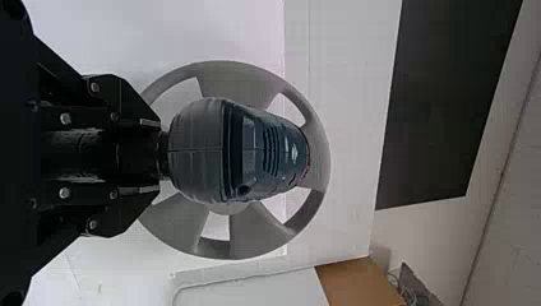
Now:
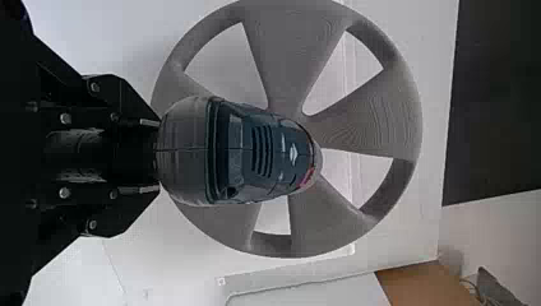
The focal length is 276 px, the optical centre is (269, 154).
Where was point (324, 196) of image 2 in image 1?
[256, 214]
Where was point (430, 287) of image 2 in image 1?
[360, 280]
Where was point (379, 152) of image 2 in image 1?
[298, 183]
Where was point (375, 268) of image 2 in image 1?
[315, 263]
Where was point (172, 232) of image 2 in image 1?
[129, 235]
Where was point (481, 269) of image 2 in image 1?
[403, 264]
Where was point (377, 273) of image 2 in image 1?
[316, 267]
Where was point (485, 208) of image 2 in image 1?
[410, 213]
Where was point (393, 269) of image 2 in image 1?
[331, 264]
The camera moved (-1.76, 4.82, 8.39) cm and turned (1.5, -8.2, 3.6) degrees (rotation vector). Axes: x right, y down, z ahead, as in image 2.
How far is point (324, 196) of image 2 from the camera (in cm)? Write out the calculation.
Same point in image 1: (256, 214)
Lens distortion: small
With the camera's turn undone = (256, 214) rotated by (-1.5, 8.2, -3.6) degrees = (300, 221)
Parallax in y = 221 - 196 = 25 px
Pixels from centre = 221 - 154 = 67 px
Depth = (focal length × move down - pixels from centre × move ahead) / parallax = (276 × 4.82 - 67 × 8.39) / 25 = (1330.32 - 562.13) / 25 = 768.19 / 25 = 30.7 cm
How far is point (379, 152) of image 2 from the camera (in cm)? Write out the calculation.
Same point in image 1: (298, 183)
Lens distortion: small
With the camera's turn undone = (298, 183) rotated by (-1.5, 8.2, -3.6) degrees = (341, 188)
Parallax in x = 341 - 379 = -38 px
Pixels from centre = 341 - 269 = 72 px
Depth = (focal length × move right - pixels from centre × move ahead) / parallax = (276 × (-1.76) - 72 × 8.39) / (-38) = (-485.76 - 604.08) / (-38) = -1089.84 / (-38) = 28.7 cm
